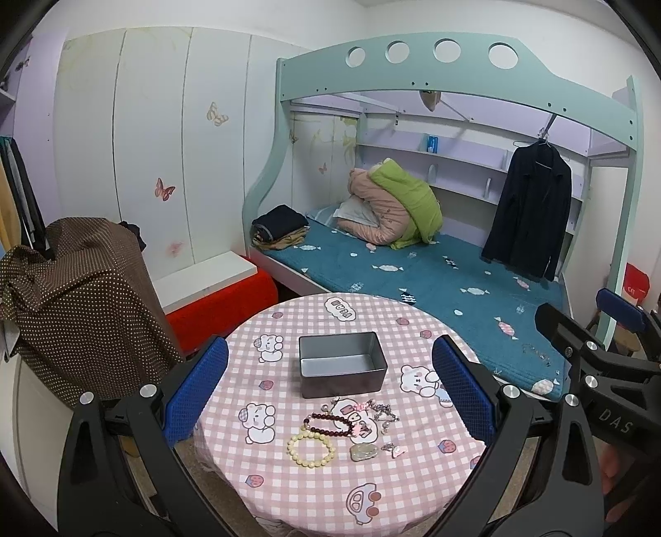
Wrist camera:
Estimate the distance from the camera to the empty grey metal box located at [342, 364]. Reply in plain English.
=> The camera is 46.4 cm from the empty grey metal box located at [342, 364].
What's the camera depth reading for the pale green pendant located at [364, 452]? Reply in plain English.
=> Approximately 30.1 cm.
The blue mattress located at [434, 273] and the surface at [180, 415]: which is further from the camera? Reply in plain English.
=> That would be the blue mattress located at [434, 273].
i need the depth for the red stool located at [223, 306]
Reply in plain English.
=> 124.9 cm.
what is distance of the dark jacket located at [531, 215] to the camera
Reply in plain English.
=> 114.6 cm from the camera.
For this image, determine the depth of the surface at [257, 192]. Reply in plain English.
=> That's 154.9 cm.
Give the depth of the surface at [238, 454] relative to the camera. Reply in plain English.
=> The surface at [238, 454] sits about 28.5 cm away.
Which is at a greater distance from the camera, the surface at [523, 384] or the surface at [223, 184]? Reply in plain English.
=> I think the surface at [223, 184].
